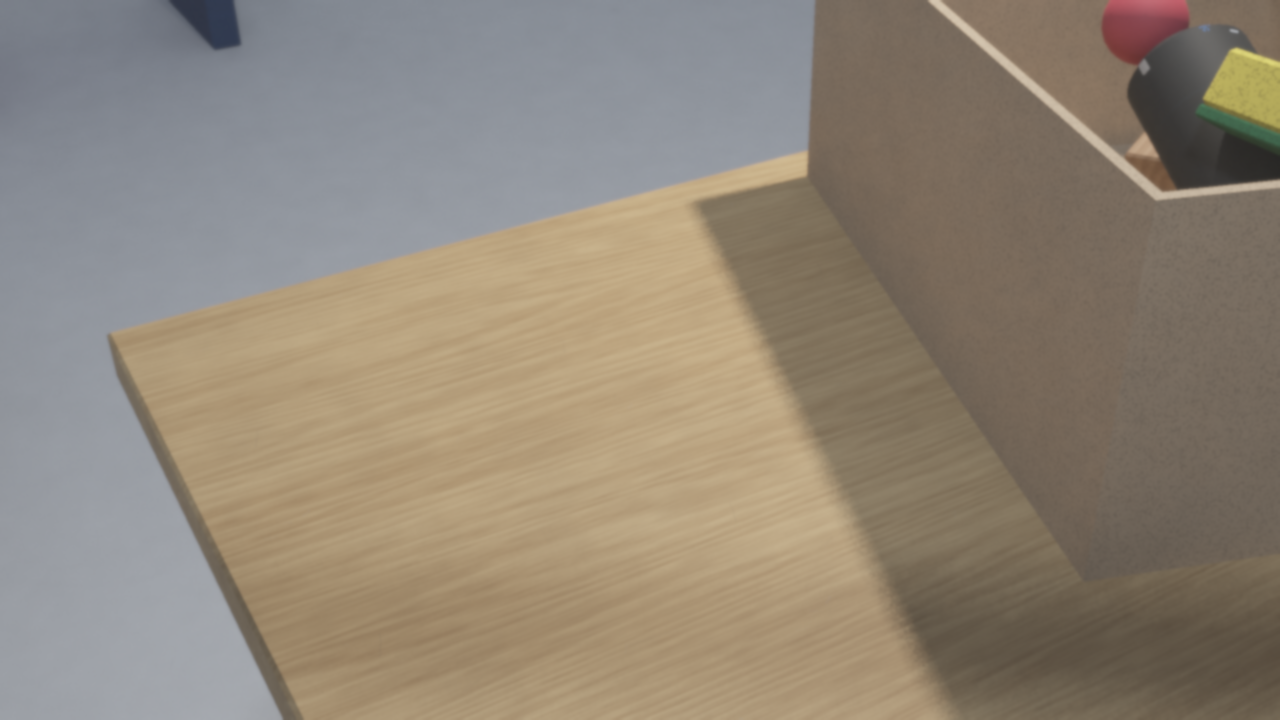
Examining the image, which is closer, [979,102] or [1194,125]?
[979,102]

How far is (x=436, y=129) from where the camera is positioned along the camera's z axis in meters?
2.657

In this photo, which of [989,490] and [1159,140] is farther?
[1159,140]

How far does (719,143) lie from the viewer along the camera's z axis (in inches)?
101.51

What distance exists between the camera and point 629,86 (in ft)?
9.264

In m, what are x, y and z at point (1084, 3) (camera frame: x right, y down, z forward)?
(0.273, -0.219, 0.881)

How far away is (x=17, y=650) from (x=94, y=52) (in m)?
1.893

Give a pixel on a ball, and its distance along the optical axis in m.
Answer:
(1141, 26), 0.717 m

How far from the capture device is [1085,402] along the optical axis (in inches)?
22.03

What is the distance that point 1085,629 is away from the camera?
0.556 m

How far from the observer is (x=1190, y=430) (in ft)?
1.796

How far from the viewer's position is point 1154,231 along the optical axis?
49.6 cm

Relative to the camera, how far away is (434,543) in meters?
0.608

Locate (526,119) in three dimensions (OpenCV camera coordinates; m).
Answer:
(-0.213, -0.451, 2.690)

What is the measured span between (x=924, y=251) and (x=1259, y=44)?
35.7 cm

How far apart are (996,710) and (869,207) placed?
1.139 feet

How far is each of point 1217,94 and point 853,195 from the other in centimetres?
22.3

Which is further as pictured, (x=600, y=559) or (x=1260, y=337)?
(x=600, y=559)
